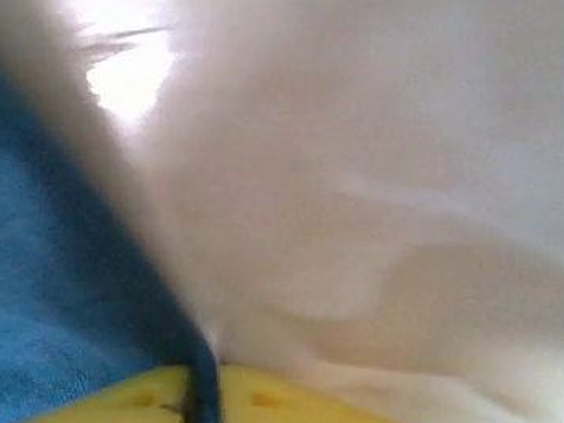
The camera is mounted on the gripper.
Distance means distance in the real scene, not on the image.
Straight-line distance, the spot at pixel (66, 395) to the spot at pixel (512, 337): 2.5 in.
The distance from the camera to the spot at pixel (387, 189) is 2.6 in.
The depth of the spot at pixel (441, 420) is 3.5 in.
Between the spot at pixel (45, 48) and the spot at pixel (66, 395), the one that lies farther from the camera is the spot at pixel (66, 395).
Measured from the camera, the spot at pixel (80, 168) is 2.8 in away.
